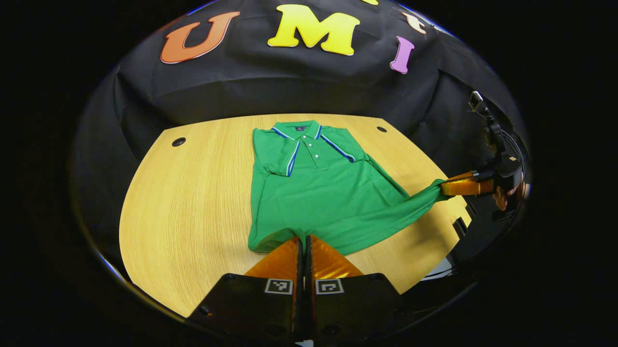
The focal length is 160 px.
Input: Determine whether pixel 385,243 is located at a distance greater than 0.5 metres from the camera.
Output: no
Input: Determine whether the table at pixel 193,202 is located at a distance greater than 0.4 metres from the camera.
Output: no
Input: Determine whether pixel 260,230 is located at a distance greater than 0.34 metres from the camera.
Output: no
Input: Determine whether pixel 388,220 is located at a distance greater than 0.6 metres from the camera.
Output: no
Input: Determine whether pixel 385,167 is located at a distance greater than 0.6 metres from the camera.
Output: no
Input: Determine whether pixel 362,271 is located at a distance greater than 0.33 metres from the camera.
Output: no
